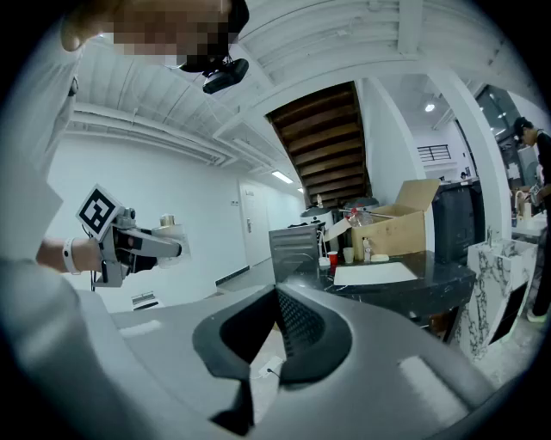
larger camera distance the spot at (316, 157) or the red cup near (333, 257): spot at (316, 157)
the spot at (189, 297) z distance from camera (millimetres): 1589
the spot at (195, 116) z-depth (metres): 1.41
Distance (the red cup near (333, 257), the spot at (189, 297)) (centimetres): 207
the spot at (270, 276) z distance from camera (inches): 94
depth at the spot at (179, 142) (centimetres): 144
